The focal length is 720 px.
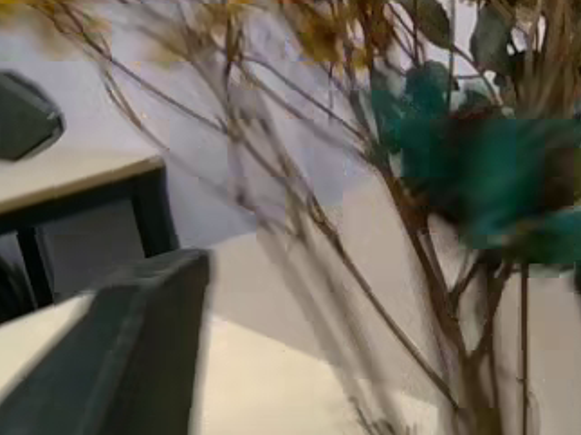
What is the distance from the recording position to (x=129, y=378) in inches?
2.76

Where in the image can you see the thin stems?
(480, 369)

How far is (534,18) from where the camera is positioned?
0.15 metres

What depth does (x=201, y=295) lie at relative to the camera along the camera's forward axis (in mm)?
103

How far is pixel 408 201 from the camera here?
0.12m

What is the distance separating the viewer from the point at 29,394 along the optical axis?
0.07 metres

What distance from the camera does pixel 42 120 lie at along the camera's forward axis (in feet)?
0.67
